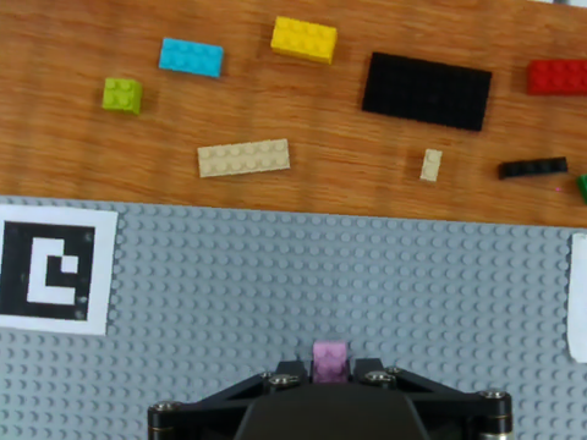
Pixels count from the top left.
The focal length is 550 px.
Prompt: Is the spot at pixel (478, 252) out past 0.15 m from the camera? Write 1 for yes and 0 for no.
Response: 1

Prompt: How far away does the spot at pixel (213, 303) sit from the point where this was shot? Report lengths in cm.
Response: The spot at pixel (213, 303) sits about 29.6 cm away.

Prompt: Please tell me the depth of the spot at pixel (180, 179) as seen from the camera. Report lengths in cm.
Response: Roughly 30.4 cm from the viewpoint.

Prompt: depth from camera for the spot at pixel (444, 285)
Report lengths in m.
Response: About 0.282 m.

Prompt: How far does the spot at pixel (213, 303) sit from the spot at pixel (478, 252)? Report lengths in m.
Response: Straight line: 0.142 m.

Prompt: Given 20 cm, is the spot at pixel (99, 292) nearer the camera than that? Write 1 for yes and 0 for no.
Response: 0

